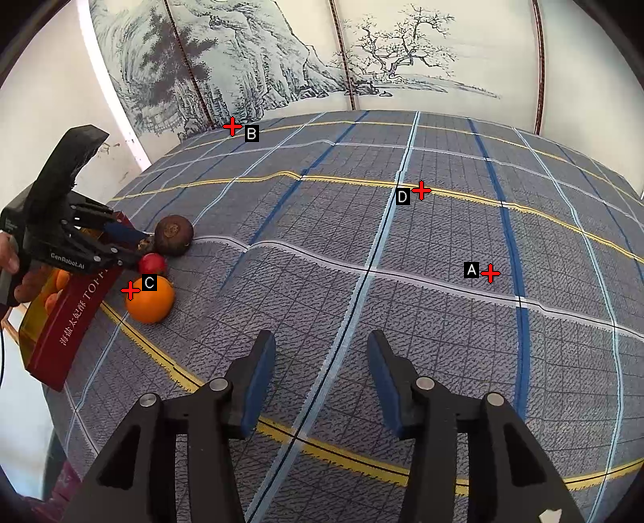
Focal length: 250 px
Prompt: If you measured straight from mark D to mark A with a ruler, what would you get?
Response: 107 millimeters

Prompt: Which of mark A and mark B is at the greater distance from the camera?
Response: Mark B

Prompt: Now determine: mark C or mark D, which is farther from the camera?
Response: Mark D

